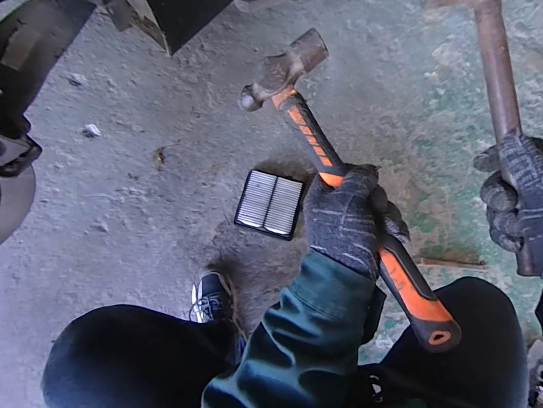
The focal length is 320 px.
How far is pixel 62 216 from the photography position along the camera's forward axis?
911mm

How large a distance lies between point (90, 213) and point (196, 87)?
18.82 inches

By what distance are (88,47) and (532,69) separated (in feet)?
4.611

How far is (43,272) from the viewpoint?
2.763 feet

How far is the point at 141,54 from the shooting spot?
1.005m

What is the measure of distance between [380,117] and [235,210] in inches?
19.77

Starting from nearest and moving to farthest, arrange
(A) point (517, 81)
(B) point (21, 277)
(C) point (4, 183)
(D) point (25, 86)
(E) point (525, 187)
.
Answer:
1. (E) point (525, 187)
2. (C) point (4, 183)
3. (D) point (25, 86)
4. (B) point (21, 277)
5. (A) point (517, 81)

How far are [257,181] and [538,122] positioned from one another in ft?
2.774

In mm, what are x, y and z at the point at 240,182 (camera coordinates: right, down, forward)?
(-89, -60, 906)

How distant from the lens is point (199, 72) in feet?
3.238

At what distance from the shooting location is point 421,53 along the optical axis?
992 millimetres

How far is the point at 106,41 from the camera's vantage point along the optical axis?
3.369 feet

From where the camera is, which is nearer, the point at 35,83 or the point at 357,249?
the point at 357,249

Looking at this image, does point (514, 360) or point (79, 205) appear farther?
point (79, 205)

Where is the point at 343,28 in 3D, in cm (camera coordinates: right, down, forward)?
(23.1, -56.5, 102.7)

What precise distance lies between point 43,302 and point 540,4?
176.5 cm

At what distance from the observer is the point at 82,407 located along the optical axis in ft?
1.082

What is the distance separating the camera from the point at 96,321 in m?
0.372

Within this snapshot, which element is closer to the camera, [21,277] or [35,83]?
[35,83]

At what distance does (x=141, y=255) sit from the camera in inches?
33.84

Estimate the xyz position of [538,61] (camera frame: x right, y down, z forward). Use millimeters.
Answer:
(831, -442, 991)

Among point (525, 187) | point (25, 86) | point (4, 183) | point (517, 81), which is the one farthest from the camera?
point (517, 81)

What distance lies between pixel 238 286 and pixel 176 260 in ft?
0.595
